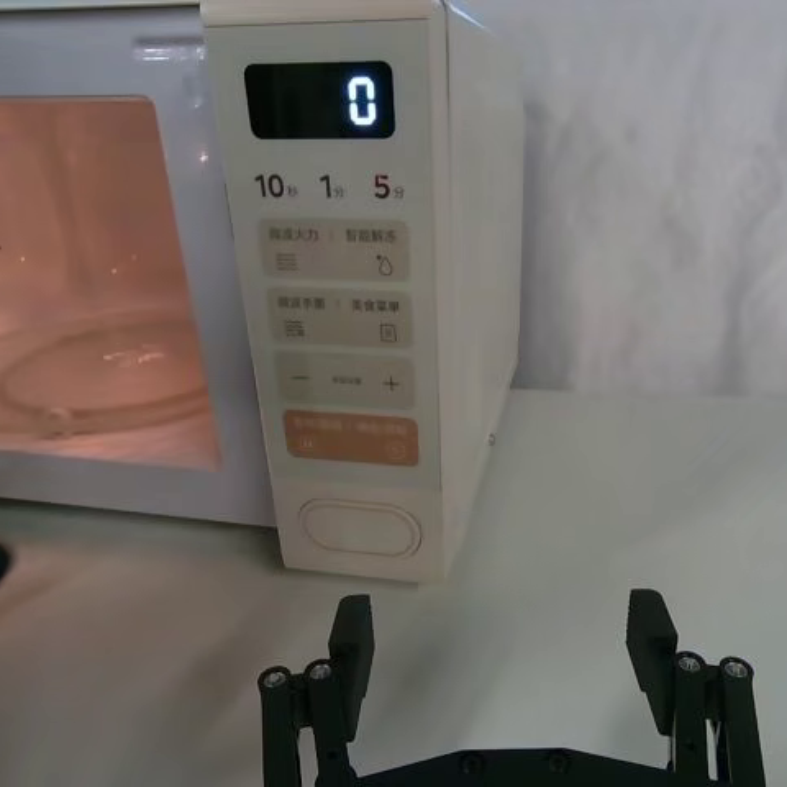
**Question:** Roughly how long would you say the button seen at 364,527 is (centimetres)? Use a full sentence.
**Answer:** The longest visible dimension of the button seen at 364,527 is 5.6 cm.

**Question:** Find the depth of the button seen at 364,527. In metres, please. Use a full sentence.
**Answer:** Along the camera's viewing axis, the button seen at 364,527 is 0.293 m out.

